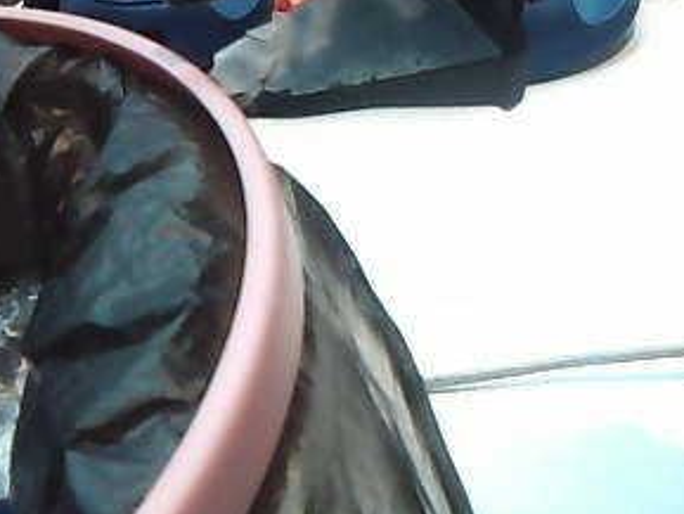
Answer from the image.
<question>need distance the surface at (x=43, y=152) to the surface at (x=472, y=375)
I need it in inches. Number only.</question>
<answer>13.7</answer>
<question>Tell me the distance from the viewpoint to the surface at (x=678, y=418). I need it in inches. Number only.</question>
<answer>19.1</answer>
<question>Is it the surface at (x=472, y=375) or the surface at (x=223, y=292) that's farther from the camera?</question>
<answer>surface at (x=472, y=375)</answer>
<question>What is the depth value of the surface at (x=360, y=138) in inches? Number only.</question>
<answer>28.9</answer>
